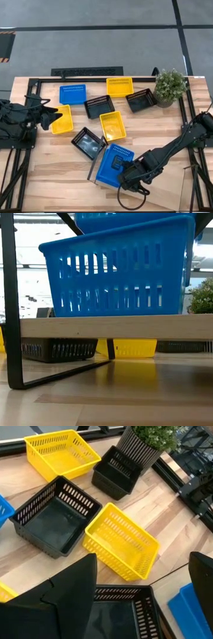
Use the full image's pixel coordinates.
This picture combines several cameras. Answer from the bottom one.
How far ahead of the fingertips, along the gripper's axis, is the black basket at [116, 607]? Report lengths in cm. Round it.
22 centimeters.
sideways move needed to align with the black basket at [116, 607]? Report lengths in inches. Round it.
Left: 1 inch.
